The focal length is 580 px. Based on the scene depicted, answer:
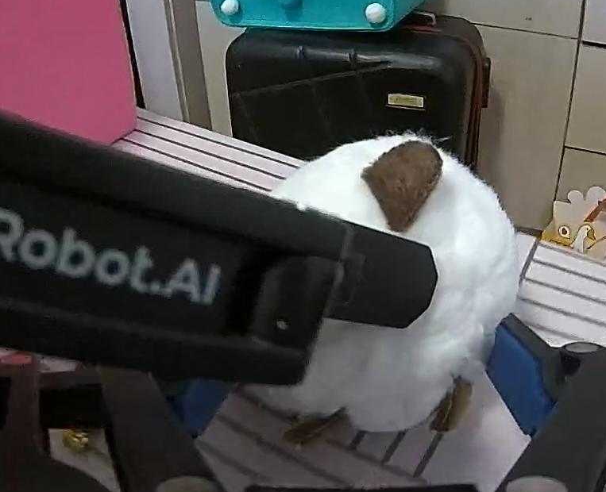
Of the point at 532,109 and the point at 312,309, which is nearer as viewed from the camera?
the point at 312,309

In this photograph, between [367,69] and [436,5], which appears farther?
[436,5]

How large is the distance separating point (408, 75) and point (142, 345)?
72.6 centimetres

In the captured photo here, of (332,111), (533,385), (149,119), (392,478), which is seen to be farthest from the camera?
(332,111)

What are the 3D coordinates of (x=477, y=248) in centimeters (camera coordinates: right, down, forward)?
(3.8, 0.1, 12.6)

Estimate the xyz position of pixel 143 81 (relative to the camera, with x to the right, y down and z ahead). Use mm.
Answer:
(-404, -402, 1402)

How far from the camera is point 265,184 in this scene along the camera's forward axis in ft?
0.880

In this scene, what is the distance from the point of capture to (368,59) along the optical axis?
739 millimetres

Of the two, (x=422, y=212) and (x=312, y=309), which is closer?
(x=312, y=309)

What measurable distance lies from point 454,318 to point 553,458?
0.194 feet

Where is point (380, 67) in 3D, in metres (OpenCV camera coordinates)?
(0.099, -0.230, 0.734)

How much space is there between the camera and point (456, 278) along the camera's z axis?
0.122 m

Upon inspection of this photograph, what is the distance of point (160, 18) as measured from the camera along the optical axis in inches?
49.67

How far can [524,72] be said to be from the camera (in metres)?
0.865

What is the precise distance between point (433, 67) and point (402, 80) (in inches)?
1.71

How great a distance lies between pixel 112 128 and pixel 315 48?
1.721 feet

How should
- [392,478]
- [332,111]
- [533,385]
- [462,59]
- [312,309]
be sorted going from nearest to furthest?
[312,309]
[533,385]
[392,478]
[462,59]
[332,111]

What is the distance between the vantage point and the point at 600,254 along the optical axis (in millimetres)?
855

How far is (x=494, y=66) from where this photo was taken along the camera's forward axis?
2.892 ft

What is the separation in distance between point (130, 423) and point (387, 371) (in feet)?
0.221

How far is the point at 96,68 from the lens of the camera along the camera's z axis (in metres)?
0.276

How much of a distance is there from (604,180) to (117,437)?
3.303ft

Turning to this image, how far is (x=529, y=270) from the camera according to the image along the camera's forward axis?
21.2 centimetres
